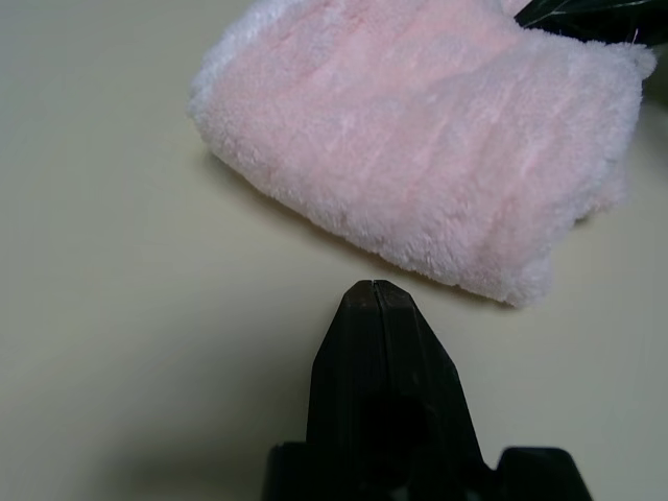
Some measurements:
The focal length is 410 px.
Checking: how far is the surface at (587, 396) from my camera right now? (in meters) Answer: About 0.113 m.
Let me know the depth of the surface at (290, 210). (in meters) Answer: About 0.146 m from the camera.
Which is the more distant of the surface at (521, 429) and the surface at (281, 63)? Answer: The surface at (281, 63) is further away.
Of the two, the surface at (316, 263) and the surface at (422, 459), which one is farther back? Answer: The more distant is the surface at (316, 263).
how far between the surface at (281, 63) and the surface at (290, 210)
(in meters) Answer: It's about 0.049 m.
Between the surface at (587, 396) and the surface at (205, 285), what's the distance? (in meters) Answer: Looks like 0.115 m.
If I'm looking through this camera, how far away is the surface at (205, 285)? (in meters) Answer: The depth is 0.129 m.
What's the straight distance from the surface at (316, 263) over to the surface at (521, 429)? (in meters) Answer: Somewhere around 0.074 m.
